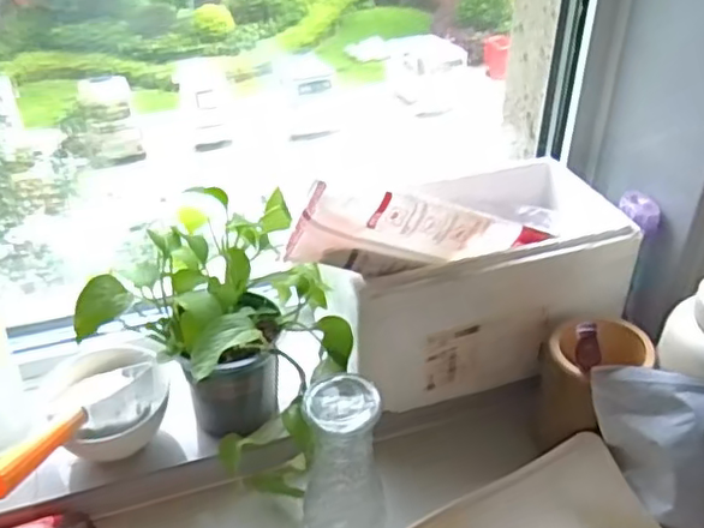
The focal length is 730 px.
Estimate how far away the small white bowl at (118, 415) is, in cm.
65.5
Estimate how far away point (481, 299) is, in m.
0.658
